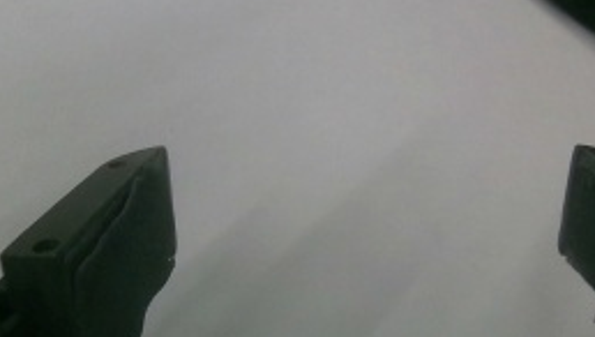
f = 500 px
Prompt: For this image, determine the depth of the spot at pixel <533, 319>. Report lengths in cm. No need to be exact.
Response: The depth is 13 cm.

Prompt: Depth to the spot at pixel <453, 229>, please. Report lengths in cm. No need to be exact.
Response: It's 14 cm away.

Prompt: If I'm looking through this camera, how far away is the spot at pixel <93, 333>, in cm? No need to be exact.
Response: 7 cm or so.

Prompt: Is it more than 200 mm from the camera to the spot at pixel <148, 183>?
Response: no

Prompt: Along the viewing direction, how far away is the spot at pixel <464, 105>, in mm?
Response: Somewhere near 157 mm.

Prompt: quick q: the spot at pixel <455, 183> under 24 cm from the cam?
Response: yes

